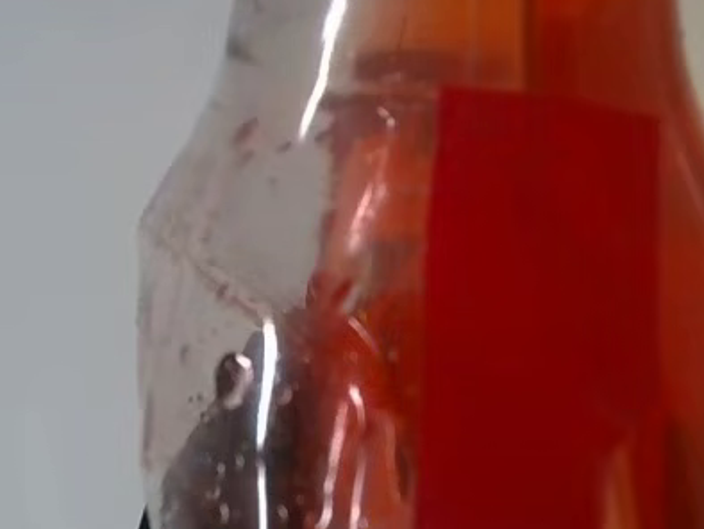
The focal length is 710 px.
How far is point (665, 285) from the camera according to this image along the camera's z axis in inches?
7.58

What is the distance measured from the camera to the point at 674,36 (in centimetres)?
21.1

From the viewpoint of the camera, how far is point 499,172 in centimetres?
19.6

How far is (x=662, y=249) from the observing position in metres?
0.195

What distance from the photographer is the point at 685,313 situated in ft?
0.625

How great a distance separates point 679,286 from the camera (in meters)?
0.192

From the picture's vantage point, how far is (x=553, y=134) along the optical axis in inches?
7.89

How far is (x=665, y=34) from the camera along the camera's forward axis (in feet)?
0.676
